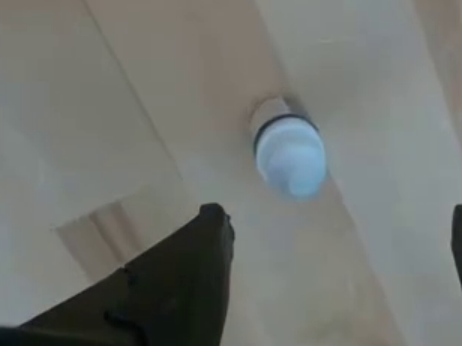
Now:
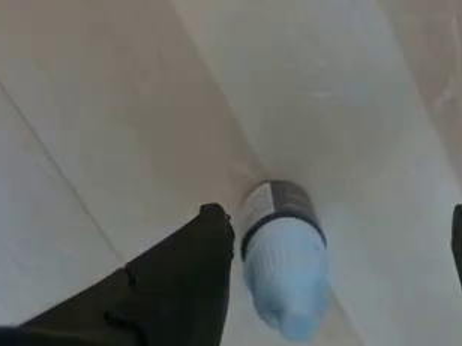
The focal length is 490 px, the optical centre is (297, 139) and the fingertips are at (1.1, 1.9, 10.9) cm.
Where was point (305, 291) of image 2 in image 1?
[306, 165]
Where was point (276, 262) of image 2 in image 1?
[283, 147]
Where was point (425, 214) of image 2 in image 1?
[417, 139]
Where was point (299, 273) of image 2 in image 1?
[301, 153]
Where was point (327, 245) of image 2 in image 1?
[324, 145]
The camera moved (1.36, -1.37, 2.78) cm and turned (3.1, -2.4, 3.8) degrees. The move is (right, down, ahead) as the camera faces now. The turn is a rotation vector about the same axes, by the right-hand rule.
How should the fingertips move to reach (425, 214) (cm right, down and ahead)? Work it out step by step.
Same point in image 1: (417, 139)
Lens distortion: small
With the camera's turn undone = (417, 139) rotated by (-3.1, 2.4, -3.8) degrees = (440, 157)
Shift in y = 157 - 214 = -57 px
Pixels from centre = 157 - 139 = 18 px
Depth = (focal length * move down - pixels from centre * move ahead) / shift = (490 * (-1.37) - 18 * 2.78) / (-57) = (-671.3 - 50.04) / (-57) = -721.34 / (-57) = 12.7 cm
Right of the camera = (x - centre x) * depth / focal length = (425 - 297) * 12.7 / 490 = 3.3 cm
Down from the camera = (y - centre y) * depth / focal length = (214 - 139) * 12.7 / 490 = 1.9 cm
From the fingertips = (right, down, depth) - fingertips = (3.3, 1.9, 12.7) - (1.1, 1.9, 10.9) = (2.2, 0.0, 1.8) cm
Between the fingers? no
